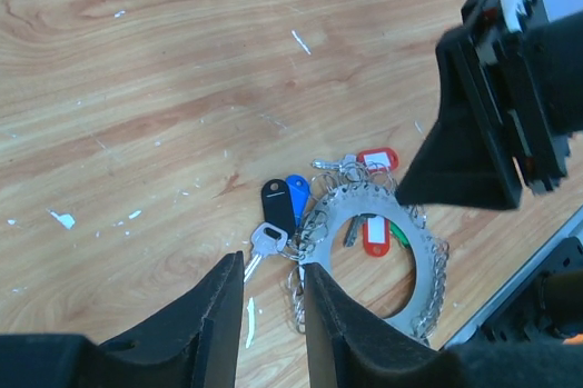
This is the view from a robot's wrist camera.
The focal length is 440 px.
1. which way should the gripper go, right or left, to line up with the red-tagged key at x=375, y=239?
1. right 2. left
1.
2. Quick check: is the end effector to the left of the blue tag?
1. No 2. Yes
2.
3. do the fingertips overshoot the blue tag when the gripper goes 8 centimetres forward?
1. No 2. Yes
1.
